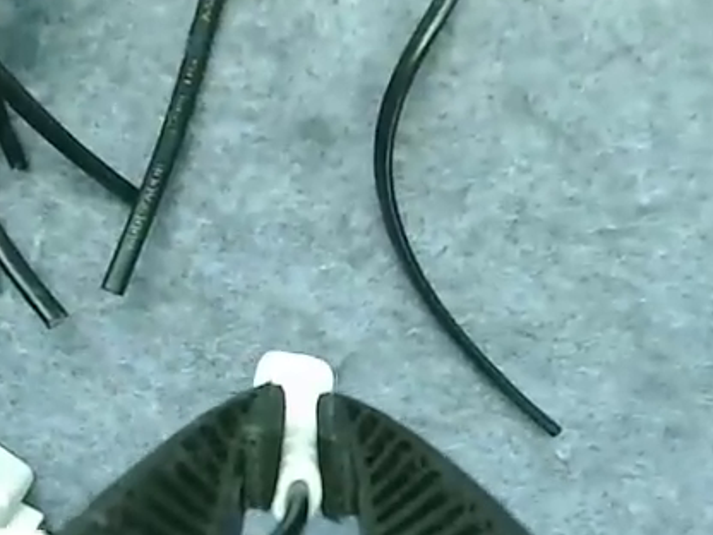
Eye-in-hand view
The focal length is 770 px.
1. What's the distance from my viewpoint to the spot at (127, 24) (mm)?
175 millimeters.
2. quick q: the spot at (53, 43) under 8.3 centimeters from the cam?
No.
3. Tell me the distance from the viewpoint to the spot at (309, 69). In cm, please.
17.6 centimeters.
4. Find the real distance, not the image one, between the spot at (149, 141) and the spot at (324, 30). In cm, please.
4.8 centimeters.
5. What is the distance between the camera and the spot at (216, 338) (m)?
0.190 meters.
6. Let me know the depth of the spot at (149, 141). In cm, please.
18.0 centimeters.
